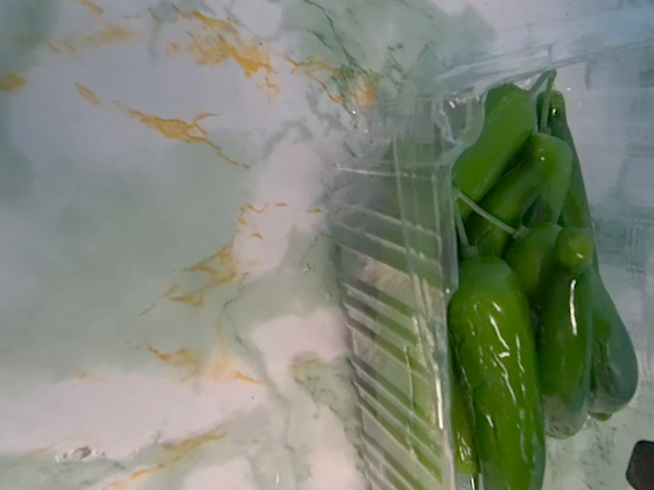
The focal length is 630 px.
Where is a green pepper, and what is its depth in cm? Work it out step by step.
Pixel: (489, 309)
Edge pixels: (467, 394), (538, 385)
Apparent span = √((538 − 467)² + (394 − 385)²) = 72 px
True span ≈ 2.0 cm
Depth = focal length × true span ÷ apparent span = 630 × 2.0 ÷ 72 = 17.5 cm
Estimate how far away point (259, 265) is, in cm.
16.8
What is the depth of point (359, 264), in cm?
18.8
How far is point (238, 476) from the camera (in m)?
0.17
